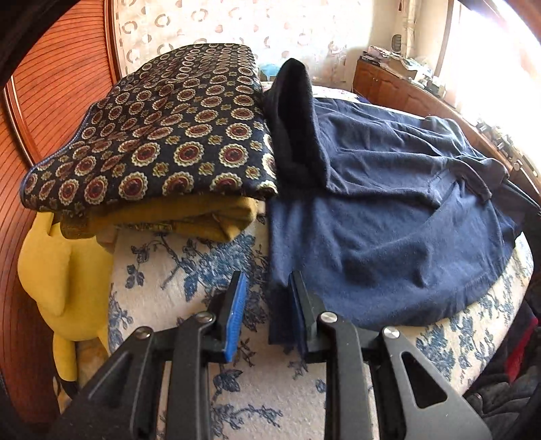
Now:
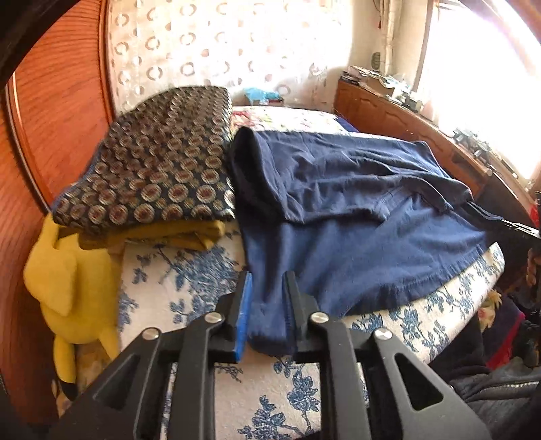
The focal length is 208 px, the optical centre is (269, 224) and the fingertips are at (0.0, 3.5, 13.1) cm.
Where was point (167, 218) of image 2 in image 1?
[168, 192]
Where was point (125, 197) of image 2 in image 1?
[109, 164]
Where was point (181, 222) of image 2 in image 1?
[192, 199]
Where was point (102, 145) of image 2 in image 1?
[94, 106]
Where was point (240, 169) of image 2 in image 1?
[282, 124]
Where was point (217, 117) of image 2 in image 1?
[243, 67]
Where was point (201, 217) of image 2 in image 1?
[223, 190]
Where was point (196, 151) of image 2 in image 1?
[217, 101]
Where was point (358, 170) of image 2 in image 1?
[403, 146]
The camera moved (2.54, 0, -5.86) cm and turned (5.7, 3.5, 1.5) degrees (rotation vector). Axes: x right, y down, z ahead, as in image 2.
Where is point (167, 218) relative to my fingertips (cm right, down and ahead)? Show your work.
Match in image 1: (168, 192)
Lens distortion: too large to triangulate
Estimated depth: about 14.7 cm
Right of the camera: about -7.9 cm
Down from the camera: about -0.5 cm
Offset = (right, down, depth) - fingertips = (-7.9, -0.5, 14.7) - (0.0, 3.5, 13.1) = (-7.9, -4.0, 1.6) cm
Between the fingers? no
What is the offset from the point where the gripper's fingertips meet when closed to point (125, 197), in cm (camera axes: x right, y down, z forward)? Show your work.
Match in image 1: (109, 164)
Lens distortion: significant, but it mostly cancels in the depth
With the camera's turn undone = (109, 164) rotated by (-5.7, -3.5, -1.5) degrees = (91, 188)
Parallax in x = 91 - 125 = -34 px
Pixels from centre = 91 - 269 = -178 px
Depth = (focal length * move right - pixels from centre * move ahead) / parallax = (208 * 2.54 - (-178) * (-5.86)) / (-34) = (528.32 - 1043.08) / (-34) = -514.76 / (-34) = 15.1 cm
Right of the camera: about -12.7 cm
Down from the camera: about -2.4 cm
Offset = (right, down, depth) - fingertips = (-12.7, -2.4, 15.1) - (0.0, 3.5, 13.1) = (-12.7, -5.9, 2.0) cm
Between the fingers? no
